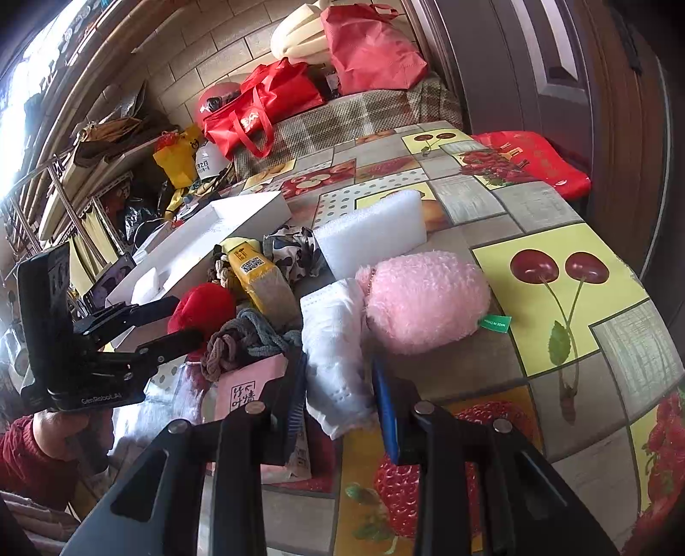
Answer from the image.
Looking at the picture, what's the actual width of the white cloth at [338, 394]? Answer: approx. 23 millimetres
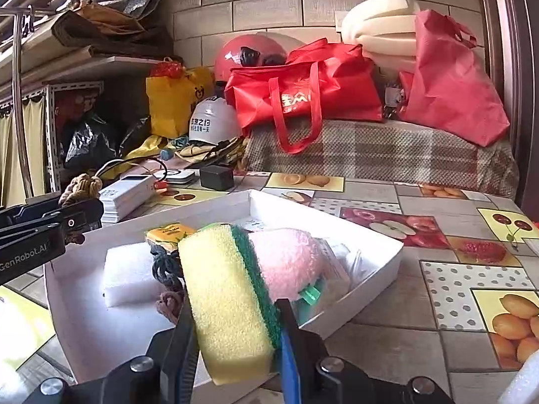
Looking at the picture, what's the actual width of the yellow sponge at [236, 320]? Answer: approx. 28 millimetres
